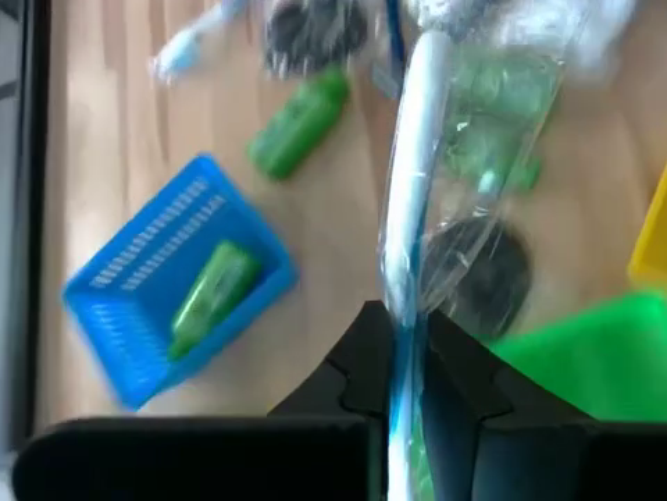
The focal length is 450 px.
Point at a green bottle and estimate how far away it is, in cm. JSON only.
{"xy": [295, 131], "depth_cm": 34.6}
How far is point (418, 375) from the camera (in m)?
0.086
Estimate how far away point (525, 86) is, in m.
0.305
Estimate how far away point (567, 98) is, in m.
0.323
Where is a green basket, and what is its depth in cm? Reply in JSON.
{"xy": [613, 359], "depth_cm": 24.6}
